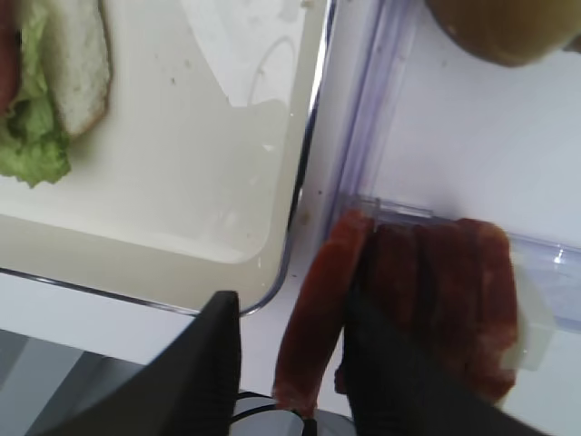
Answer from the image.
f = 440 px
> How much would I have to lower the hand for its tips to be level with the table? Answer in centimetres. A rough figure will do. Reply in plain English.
To bring its tips level with the table, the hand must descend 6cm.
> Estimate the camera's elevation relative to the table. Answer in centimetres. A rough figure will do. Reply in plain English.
The camera is 16cm above the table.
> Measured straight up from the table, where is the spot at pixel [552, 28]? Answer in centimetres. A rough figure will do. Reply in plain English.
The spot at pixel [552, 28] is 7cm above the table.
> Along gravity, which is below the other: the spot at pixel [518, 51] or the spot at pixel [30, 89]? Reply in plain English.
Of the spot at pixel [518, 51] and the spot at pixel [30, 89], the spot at pixel [30, 89] is lower.
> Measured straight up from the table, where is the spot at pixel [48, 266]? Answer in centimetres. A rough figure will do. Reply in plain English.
The spot at pixel [48, 266] is 2cm above the table.
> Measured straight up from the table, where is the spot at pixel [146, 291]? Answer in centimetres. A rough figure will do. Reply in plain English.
The spot at pixel [146, 291] is 2cm above the table.
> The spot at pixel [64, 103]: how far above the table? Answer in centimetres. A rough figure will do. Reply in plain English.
The spot at pixel [64, 103] is 2cm above the table.
